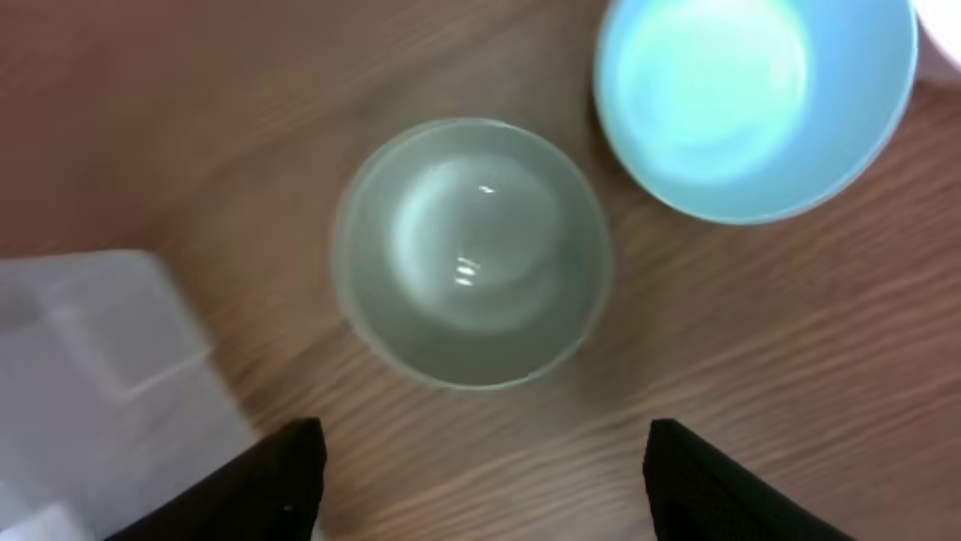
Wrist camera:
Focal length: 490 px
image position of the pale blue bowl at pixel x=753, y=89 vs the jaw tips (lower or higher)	Higher.
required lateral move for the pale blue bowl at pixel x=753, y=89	Right.
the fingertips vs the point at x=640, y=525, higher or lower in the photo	Higher.
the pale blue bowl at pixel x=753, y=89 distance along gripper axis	6.7 in.
